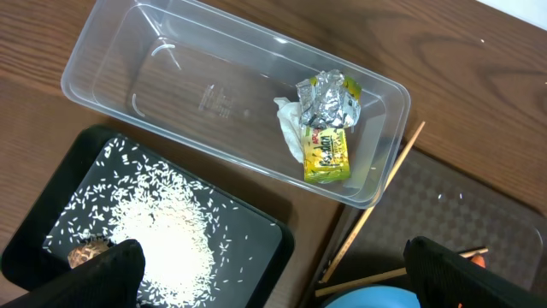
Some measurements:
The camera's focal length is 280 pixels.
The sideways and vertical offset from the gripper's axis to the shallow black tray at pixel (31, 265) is 27.8 cm to the left and 17.9 cm down.
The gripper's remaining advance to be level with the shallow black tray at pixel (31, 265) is 15.4 cm.
